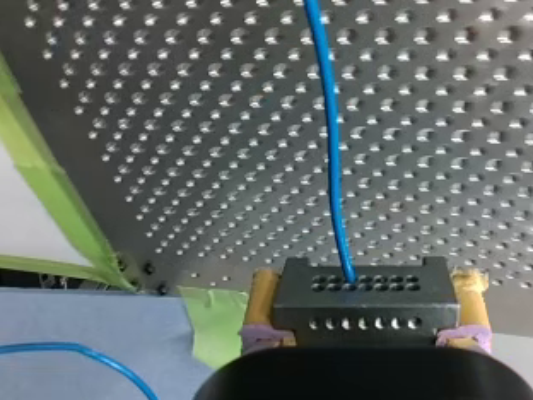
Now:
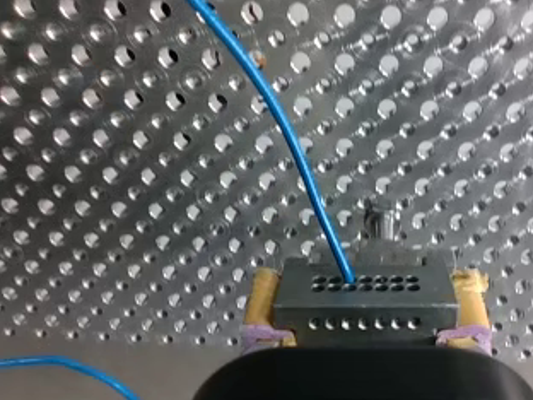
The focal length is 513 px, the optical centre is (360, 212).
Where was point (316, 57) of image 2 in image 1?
out of view
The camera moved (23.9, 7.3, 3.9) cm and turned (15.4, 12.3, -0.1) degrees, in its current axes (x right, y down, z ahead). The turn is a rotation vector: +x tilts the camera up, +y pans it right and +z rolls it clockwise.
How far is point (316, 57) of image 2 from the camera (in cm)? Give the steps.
Same point in image 1: out of view, so can't triangulate
Depth ≈ 23.3 cm
